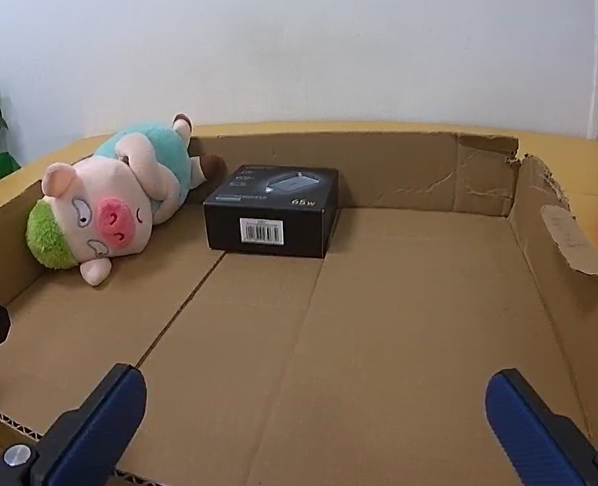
Looking at the point at x=260, y=226 and the point at x=513, y=40, the one further back is the point at x=513, y=40.
In camera coordinates, the point at x=136, y=289 has a depth of 29.8 cm.
The real-world distance between the point at x=284, y=359 and the point at x=521, y=333 is approximately 14.9 cm.
Given the point at x=284, y=359 and the point at x=388, y=186, the farther one from the lens is the point at x=388, y=186.
As far as I can tell, the point at x=89, y=162 is 30.6 cm from the camera.
Relative to the camera, the point at x=521, y=333 sits at a depth of 22.5 cm.
